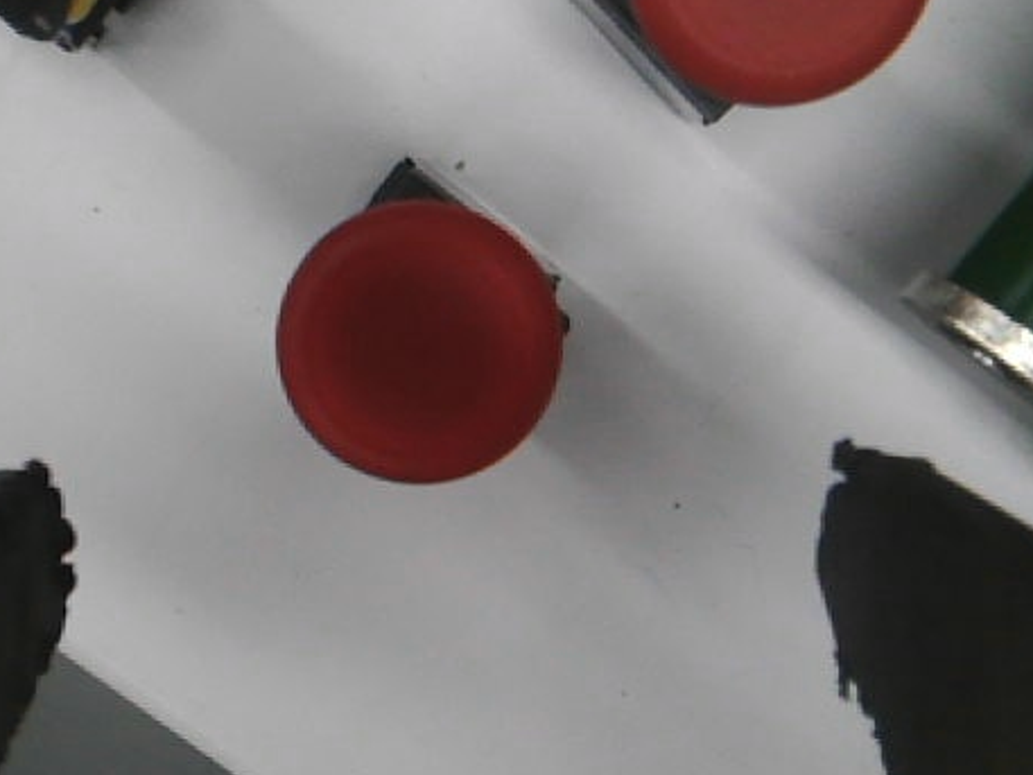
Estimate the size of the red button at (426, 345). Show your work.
Real size ≈ 3.7 cm
Endpoints: (295, 280), (546, 405)
Size in pixels = √((546 − 295)² + (405 − 280)²) = 280 px
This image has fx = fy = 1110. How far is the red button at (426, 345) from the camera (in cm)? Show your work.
Depth = focal length × real size / size in pixels = 1110 × 3.7 / 280 = 14.7 cm
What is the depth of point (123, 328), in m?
0.223
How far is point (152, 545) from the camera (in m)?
0.229
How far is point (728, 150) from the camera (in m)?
0.213
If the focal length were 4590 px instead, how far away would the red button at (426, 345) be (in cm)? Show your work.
Depth = focal length × real size / size in pixels = 4590 × 3.7 / 280 = 60.7 cm
